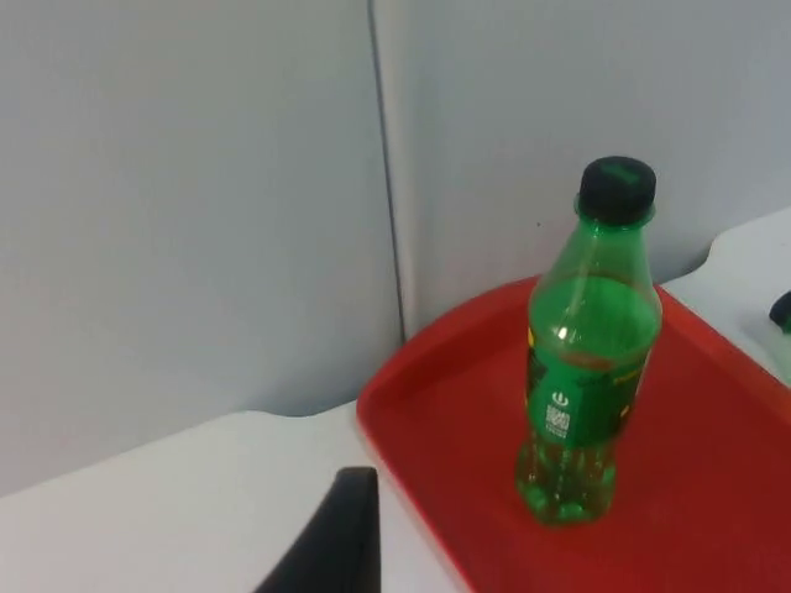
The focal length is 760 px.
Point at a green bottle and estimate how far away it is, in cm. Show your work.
Position in the image: (595, 318)
Edge pixels: (528, 335), (651, 345)
Apparent span = sqrt((651 - 528)^2 + (345 - 335)^2) = 123 px
Physical span: about 5.5 cm
Depth = focal length * physical span / apparent span = 760 * 5.5 / 123 = 34.0 cm
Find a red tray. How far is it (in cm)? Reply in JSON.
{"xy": [698, 519], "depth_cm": 45.4}
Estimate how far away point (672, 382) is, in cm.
52.8
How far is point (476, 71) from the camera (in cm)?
43.1
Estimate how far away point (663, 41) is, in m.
0.474
